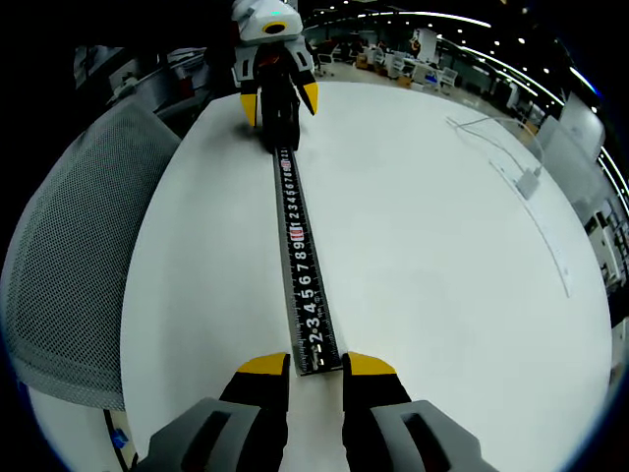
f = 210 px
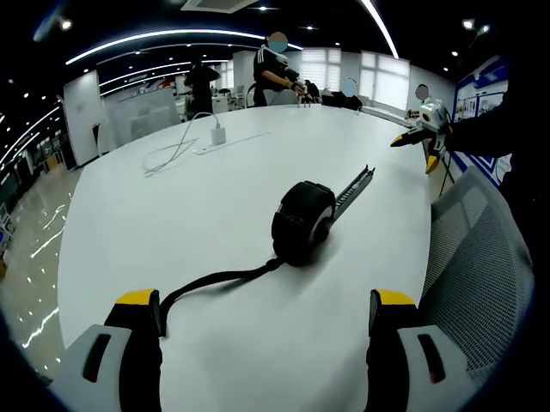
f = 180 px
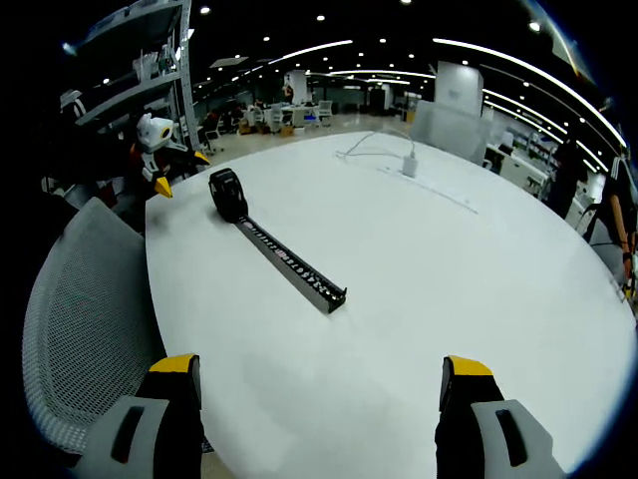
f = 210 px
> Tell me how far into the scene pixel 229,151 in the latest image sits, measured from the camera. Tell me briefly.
Close to 311.9cm.
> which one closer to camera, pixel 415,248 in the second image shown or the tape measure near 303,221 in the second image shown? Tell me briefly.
That would be the tape measure near 303,221 in the second image shown.
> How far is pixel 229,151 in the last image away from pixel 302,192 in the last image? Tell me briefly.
Around 358.3cm, point to point.
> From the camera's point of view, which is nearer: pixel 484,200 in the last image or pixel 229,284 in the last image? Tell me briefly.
Pixel 229,284 in the last image is closer.
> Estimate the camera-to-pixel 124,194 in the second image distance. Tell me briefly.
Depth: 32.9cm.
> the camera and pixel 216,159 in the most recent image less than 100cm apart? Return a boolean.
false
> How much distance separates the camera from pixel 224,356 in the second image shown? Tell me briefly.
12.1cm, roughly.
